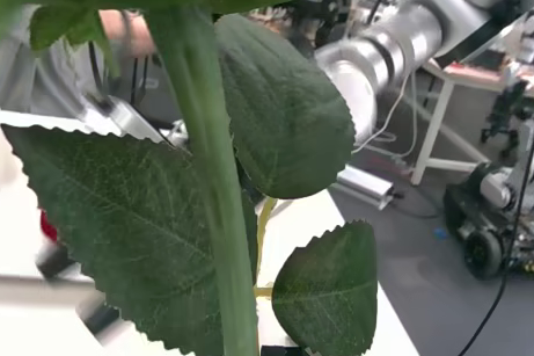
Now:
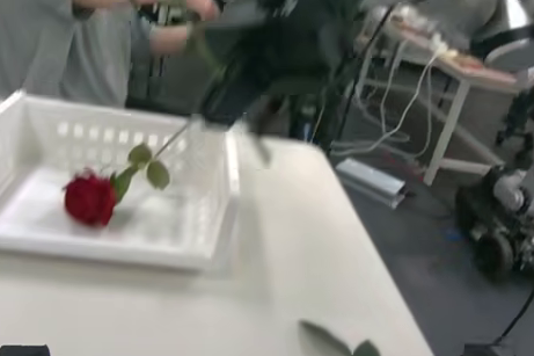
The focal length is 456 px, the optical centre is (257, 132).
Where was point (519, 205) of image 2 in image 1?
[506, 202]
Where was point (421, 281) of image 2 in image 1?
[411, 282]
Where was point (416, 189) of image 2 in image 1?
[404, 189]
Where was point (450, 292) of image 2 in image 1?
[440, 292]
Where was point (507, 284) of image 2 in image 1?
[496, 282]
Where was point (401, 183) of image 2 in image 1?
[389, 184]
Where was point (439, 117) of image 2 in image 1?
[424, 117]
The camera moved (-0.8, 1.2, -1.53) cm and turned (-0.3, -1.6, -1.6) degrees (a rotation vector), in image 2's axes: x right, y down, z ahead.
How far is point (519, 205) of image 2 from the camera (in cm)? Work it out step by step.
Same point in image 1: (506, 202)
Lens distortion: small
Without the rotation = (506, 202) rotated by (0.3, 1.6, 1.6) degrees = (521, 208)
Parallax in y = 208 - 205 = 3 px, too small to triangulate
Estimated depth ≈ 217.7 cm
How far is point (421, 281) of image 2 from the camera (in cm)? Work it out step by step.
Same point in image 1: (411, 282)
Lens distortion: small
Without the rotation = (411, 282) rotated by (0.3, 1.6, 1.6) degrees = (421, 285)
Parallax in y = 285 - 281 = 4 px, too small to triangulate
Estimated depth ≈ 193.7 cm
